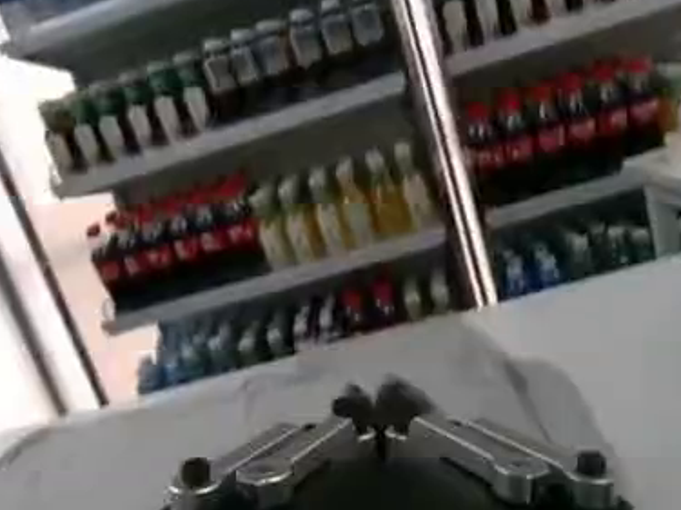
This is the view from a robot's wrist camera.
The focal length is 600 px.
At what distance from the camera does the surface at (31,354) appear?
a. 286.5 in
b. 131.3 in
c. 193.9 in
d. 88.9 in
d. 88.9 in
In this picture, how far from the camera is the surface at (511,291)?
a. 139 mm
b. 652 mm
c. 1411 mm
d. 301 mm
c. 1411 mm
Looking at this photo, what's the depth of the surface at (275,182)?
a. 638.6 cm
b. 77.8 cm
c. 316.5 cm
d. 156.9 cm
d. 156.9 cm
